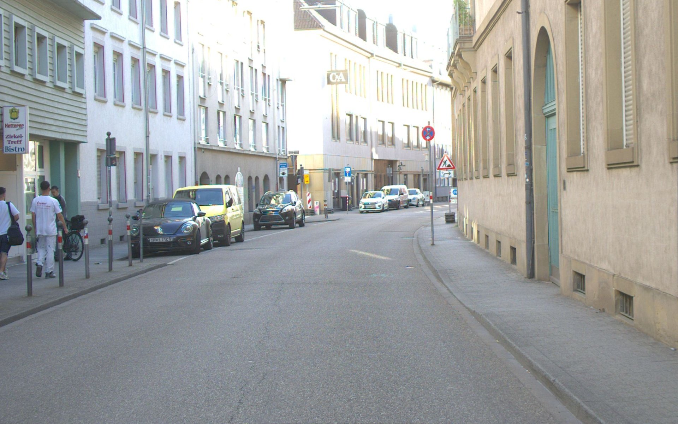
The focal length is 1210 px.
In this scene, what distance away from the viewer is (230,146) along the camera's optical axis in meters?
53.0

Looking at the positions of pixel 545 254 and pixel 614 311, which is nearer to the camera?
pixel 614 311

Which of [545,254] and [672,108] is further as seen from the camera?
[545,254]

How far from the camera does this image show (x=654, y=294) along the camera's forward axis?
11.4m

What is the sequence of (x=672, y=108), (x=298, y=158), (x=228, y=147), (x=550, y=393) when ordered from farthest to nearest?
(x=298, y=158), (x=228, y=147), (x=672, y=108), (x=550, y=393)

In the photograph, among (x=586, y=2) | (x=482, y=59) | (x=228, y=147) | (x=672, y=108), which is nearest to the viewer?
(x=672, y=108)

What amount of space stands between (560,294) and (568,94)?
9.37 feet

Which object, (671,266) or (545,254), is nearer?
(671,266)

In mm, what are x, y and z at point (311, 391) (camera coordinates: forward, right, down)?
(9378, -199, 1416)

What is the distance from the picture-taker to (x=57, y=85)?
2930 centimetres

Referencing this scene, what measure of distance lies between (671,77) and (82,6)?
910 inches

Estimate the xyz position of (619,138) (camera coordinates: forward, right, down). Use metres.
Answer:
(13.14, 3.07, -0.74)

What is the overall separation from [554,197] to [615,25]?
673cm

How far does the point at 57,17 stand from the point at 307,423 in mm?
23156

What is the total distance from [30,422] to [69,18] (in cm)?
2373

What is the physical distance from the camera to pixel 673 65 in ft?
34.9

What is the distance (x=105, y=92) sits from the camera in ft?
116

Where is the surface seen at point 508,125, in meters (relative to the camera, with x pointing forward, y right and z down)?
(25.43, 3.60, -1.72)

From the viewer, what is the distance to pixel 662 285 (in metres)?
11.2

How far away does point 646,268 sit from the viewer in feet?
39.0

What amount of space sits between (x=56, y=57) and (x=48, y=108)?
56.1 inches

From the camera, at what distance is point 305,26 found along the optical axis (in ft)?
231

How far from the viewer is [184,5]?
45894 millimetres
